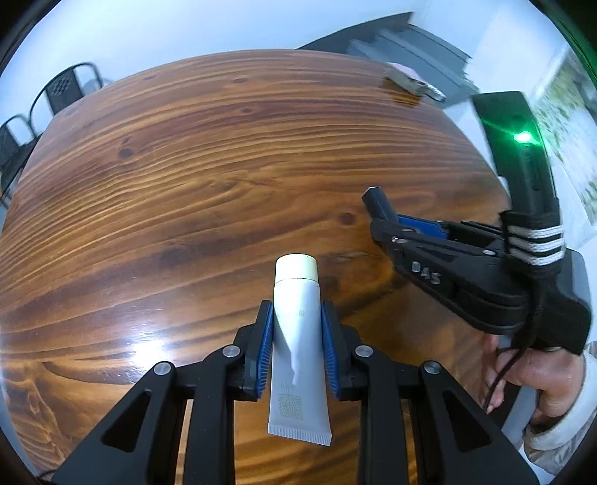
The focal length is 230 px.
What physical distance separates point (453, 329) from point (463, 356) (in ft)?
0.112

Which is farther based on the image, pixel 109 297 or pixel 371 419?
pixel 109 297

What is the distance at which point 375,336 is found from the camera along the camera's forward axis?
0.560 feet

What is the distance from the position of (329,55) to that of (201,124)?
1.469 ft

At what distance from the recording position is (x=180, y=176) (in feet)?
0.685

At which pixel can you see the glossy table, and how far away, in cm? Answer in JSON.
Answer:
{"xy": [187, 179], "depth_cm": 20.8}

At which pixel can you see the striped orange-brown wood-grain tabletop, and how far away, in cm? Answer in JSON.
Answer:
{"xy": [224, 168], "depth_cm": 22.0}

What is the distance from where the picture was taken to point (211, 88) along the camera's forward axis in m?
0.289

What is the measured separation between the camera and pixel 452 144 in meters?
0.334

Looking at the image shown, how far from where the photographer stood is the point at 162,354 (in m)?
0.141

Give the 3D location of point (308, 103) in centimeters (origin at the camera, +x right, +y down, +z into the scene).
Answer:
(2.2, -22.0, 29.6)

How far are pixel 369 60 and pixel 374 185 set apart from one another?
1.802ft

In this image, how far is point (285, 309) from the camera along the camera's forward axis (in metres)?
0.107

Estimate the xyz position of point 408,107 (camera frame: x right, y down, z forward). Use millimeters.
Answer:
(235, -291, 362)

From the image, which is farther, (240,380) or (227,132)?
(227,132)

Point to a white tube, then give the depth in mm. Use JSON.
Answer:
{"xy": [297, 328], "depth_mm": 101}

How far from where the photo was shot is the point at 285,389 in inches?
3.35

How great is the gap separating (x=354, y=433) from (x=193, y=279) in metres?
0.181

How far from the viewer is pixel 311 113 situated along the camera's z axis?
28.5 cm

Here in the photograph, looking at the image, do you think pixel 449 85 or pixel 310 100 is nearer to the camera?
pixel 310 100
